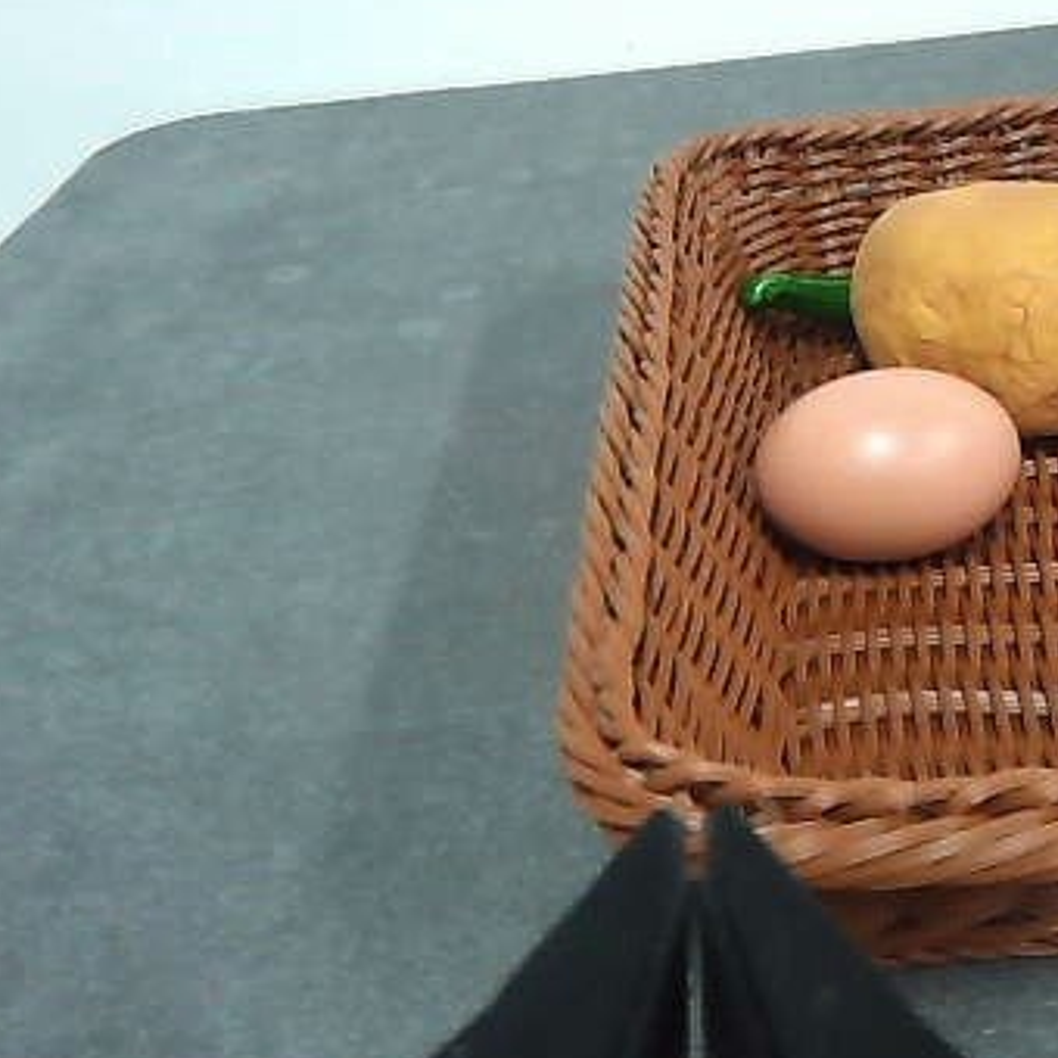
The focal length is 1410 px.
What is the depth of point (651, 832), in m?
0.12
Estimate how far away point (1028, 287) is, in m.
0.33
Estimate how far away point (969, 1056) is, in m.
0.23
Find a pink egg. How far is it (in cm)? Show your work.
Location: (891, 462)
Opposite edges: (757, 463), (1019, 463)
Size in the image = 1019 - 757 = 262 px
Physical size ≈ 5.8 cm
Distance from the camera = focal length * physical size / size in the image = 1410 * 5.8 / 262 = 31.2 cm
